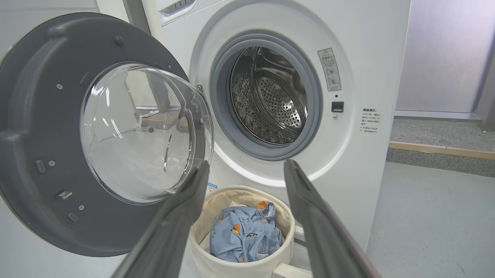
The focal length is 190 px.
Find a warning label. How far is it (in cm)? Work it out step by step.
Location: (327, 58)
Edges: (324, 49), (335, 90)
Size in the image = sqrt((335 - 324)^2 + (90 - 49)^2) = 42 px
Actual size: about 7.7 cm
Depth = focal length * actual size / size in the image = 190 * 7.7 / 42 = 34.8 cm
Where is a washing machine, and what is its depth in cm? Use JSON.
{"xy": [265, 88], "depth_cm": 79.6}
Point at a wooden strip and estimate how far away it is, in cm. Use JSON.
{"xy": [423, 148], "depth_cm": 75.5}
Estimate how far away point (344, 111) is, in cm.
35.9
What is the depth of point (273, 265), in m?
0.38
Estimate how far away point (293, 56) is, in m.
0.37
